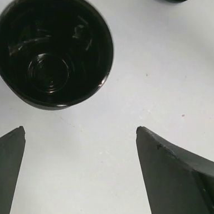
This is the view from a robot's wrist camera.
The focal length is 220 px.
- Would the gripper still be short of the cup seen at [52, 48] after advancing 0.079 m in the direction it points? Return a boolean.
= true
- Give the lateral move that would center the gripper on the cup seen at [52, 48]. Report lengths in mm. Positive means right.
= -31
